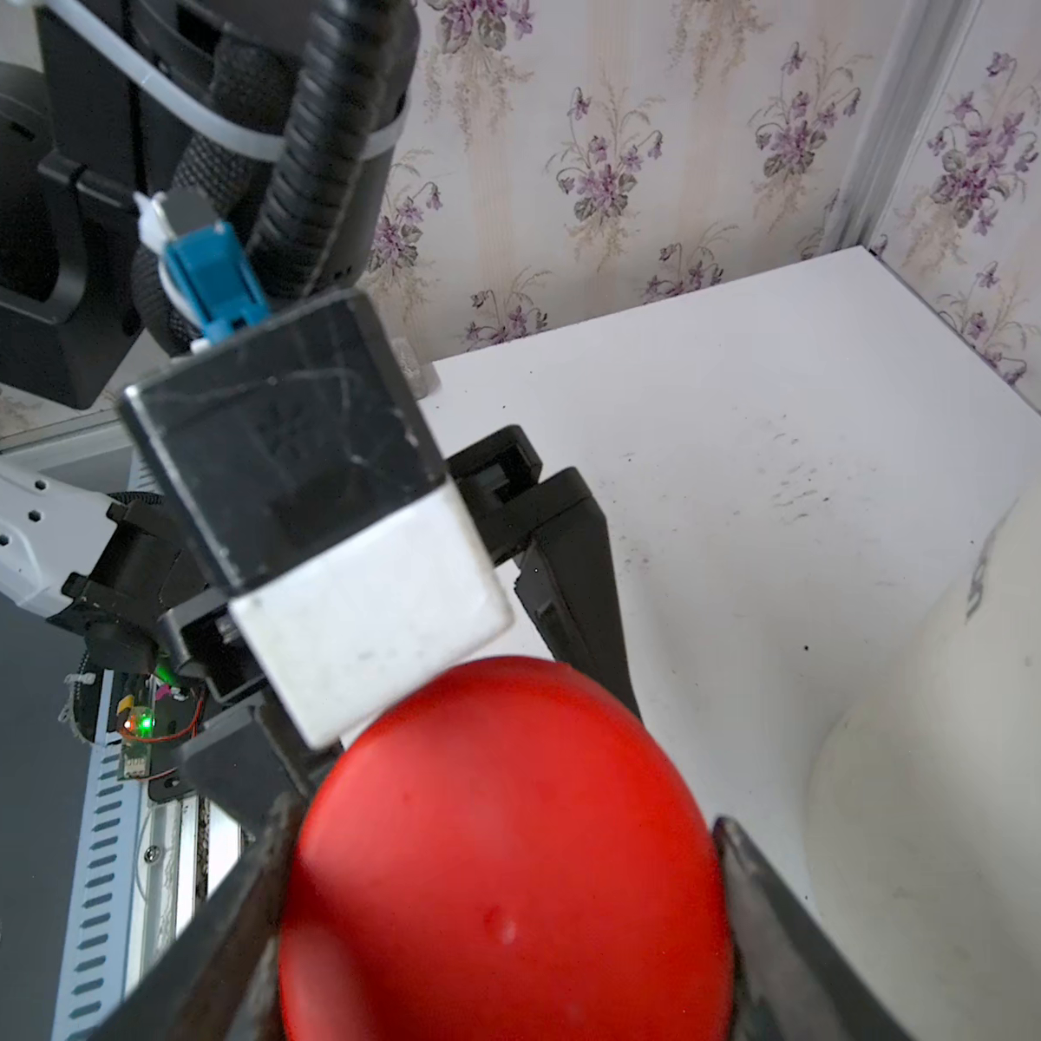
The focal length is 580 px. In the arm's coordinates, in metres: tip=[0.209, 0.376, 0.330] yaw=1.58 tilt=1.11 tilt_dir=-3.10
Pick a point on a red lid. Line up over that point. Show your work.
Red lid: pixel (505, 887)
Going straight down, the gripper lands at: (512, 851)
Gap right in the picture ≈ 0.000 m
Gap up in the picture ≈ -0.006 m
Picture right, in the arm's axes = (cos(yaw), sin(yaw)) = (cos(1.58), sin(1.58)) = (-0.009, 1.000)
Picture up, in the arm's axes = (-sin(yaw), cos(yaw)) = (-1.000, -0.009)
Move = gap right * picture right + gap up * picture up = 0.000 * (-0.009, 1.000) + (-0.006) * (-1.000, -0.009) = (0.006, 0.000) m
New position = tip + move = (0.209, 0.376) + (0.006, 0.000) = (0.215, 0.376) m
Distance to move = sqrt(0.006^2 + 0.000^2) = 0.006 m
Lined up already (within 0.02 m)? 0.006 < 0.02, so yes
